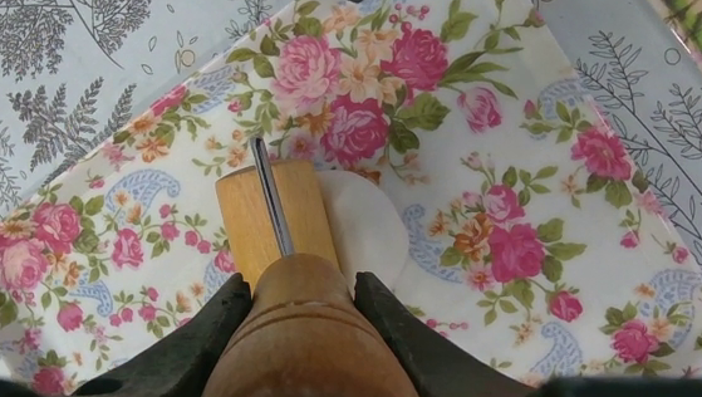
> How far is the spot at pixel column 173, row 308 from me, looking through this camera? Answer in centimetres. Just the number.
26.0
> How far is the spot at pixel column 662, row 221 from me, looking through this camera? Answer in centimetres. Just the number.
23.1
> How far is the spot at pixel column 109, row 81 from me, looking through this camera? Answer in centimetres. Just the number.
25.6
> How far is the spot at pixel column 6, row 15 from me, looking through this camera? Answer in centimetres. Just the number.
26.0
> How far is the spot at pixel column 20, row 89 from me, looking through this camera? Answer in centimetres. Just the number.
26.3
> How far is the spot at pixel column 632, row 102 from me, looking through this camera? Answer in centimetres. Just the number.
22.9
